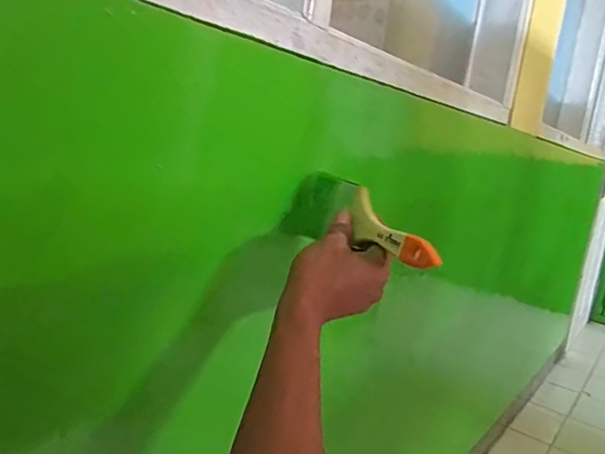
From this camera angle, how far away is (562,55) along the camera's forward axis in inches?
89.31

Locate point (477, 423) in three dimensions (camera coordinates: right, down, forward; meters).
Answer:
(0.530, 0.594, 1.612)

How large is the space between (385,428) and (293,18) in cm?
110.2

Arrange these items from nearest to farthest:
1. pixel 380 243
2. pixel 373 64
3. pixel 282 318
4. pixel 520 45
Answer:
pixel 282 318 → pixel 380 243 → pixel 373 64 → pixel 520 45

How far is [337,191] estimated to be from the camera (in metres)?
0.585

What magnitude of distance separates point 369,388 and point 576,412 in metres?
1.536

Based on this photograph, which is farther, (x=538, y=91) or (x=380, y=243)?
(x=538, y=91)

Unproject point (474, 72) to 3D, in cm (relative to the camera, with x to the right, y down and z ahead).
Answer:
(41.4, -37.1, 128.1)

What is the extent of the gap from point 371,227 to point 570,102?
80.42 inches

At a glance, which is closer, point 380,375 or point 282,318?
point 282,318

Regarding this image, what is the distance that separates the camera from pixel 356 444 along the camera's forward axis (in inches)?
51.56

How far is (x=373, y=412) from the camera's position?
1351 mm

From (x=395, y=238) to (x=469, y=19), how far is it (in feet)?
3.232

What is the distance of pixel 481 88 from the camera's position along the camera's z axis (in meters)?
1.266

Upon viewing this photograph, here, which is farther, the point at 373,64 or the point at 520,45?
the point at 520,45

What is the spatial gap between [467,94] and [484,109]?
0.092 m

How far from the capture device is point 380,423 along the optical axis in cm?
135.0

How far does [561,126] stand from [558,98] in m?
0.173

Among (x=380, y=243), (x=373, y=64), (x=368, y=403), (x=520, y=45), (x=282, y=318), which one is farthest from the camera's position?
(x=368, y=403)

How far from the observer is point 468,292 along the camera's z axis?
145.8 cm

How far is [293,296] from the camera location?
18.34 inches

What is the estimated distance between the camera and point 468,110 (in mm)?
1067

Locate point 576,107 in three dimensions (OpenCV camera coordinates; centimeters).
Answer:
(110.6, -48.0, 215.2)
